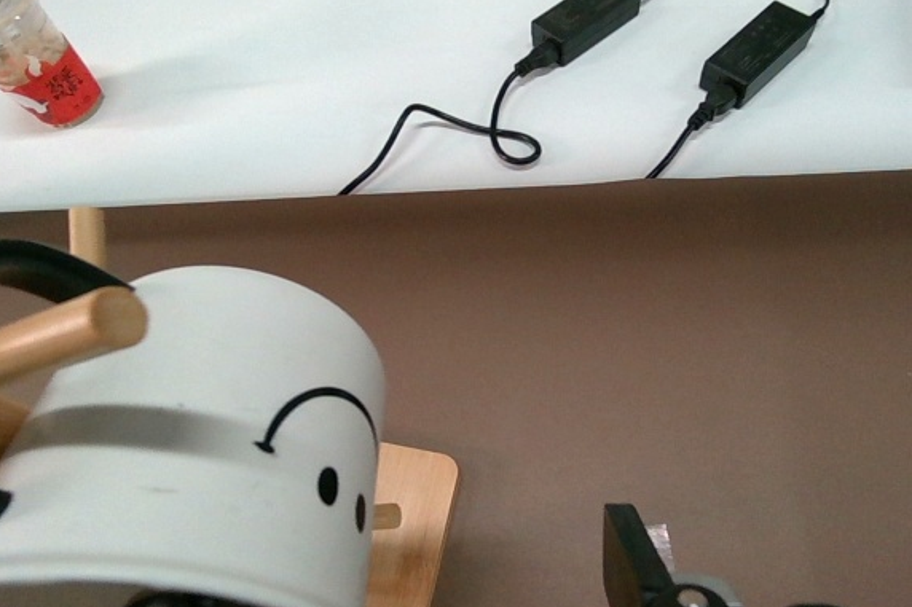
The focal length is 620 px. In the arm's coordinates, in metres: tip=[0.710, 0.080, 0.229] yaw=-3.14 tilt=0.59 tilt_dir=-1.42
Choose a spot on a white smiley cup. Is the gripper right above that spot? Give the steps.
White smiley cup: pixel (198, 461)
Spot straight below the gripper: (510, 581)
Gap right in the image ≈ -0.043 m
Gap up in the image ≈ 0.007 m
Image right, in the arm's axes = (cos(yaw), sin(yaw)) = (cos(-3.14), sin(-3.14)) = (-1.000, -0.002)
Image up, in the arm's axes = (-sin(yaw), cos(yaw)) = (0.002, -1.000)
Move = gap right * image right + gap up * image up = -0.043 * (-1.000, -0.002) + 0.007 * (0.002, -1.000) = (0.043, -0.007) m
Goal = tip + move = (0.710, 0.080) + (0.043, -0.007) = (0.753, 0.073) m
Length of the move = sqrt(0.043^2 + (-0.007)^2) = 0.044 m
Lined up (within 0.02 m)? 0.044 >= 0.02, so no
